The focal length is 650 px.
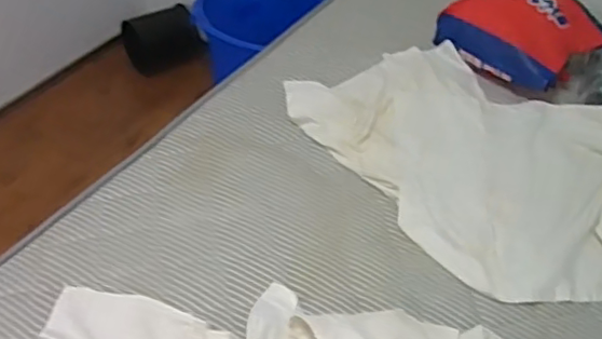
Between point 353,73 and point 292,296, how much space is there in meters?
0.593

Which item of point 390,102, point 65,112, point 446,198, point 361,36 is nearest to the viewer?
point 446,198

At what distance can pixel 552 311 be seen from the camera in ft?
3.591

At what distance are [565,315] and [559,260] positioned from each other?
0.108m

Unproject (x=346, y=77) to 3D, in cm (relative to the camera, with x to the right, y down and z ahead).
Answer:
(10.1, -20.2, 143.2)

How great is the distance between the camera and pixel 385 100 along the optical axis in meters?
1.376

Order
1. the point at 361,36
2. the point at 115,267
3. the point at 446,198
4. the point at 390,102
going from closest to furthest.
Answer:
1. the point at 115,267
2. the point at 446,198
3. the point at 390,102
4. the point at 361,36

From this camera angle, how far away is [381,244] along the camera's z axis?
1157 mm

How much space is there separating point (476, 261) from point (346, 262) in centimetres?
23.5

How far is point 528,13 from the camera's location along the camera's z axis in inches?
55.22

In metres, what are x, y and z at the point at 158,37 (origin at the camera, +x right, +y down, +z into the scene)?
(-0.531, -0.490, 2.425)

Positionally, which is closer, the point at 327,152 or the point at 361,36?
the point at 327,152

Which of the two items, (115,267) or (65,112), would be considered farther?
(65,112)

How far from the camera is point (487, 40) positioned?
145.0 cm

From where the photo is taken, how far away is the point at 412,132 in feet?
4.341

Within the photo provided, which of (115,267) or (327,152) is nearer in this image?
(115,267)

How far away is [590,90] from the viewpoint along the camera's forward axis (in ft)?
4.576

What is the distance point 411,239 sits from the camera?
116.5cm

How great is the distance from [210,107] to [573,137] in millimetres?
764

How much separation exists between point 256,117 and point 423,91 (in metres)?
0.365

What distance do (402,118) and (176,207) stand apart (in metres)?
0.499

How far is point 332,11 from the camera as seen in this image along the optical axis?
64.63 inches

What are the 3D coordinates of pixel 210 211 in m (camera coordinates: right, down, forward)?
(-0.167, 0.078, 1.199)
